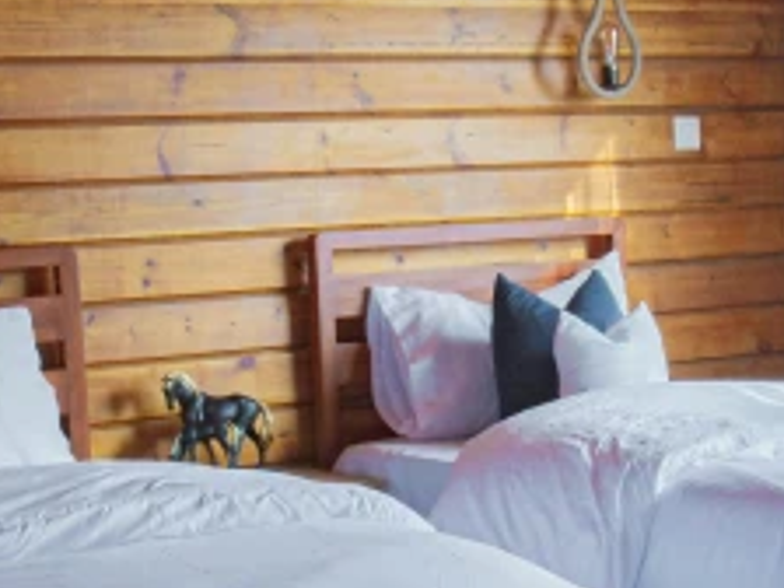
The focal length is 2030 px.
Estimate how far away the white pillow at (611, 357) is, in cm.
504.7
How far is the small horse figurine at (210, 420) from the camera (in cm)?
480.5
